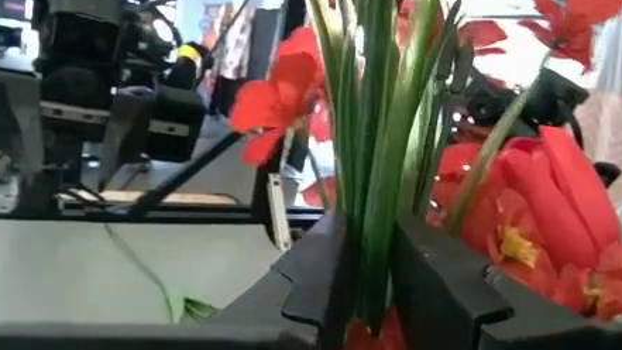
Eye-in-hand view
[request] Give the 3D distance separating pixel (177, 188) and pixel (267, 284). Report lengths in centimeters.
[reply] About 76.6 cm apart.
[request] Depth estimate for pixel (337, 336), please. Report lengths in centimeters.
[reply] Roughly 7.5 cm.
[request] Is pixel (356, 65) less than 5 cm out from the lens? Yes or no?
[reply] No
